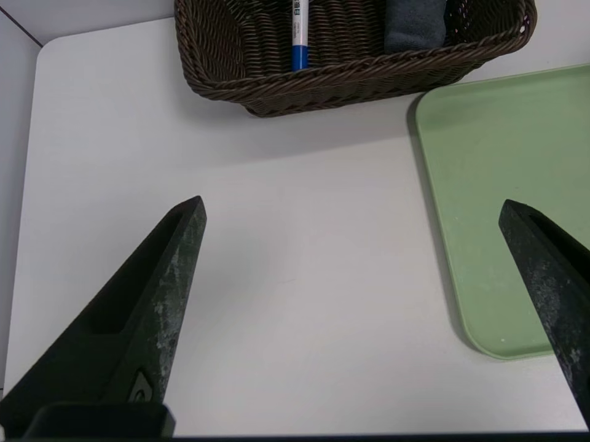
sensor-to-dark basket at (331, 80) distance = 32 cm
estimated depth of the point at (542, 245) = 10 cm
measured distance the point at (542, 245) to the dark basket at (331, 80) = 26 cm
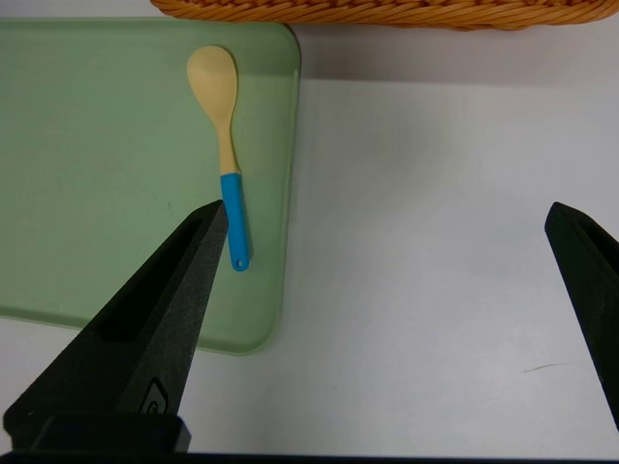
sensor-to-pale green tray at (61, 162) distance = 40 cm
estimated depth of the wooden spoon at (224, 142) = 35 cm
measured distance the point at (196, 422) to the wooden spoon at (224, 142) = 24 cm
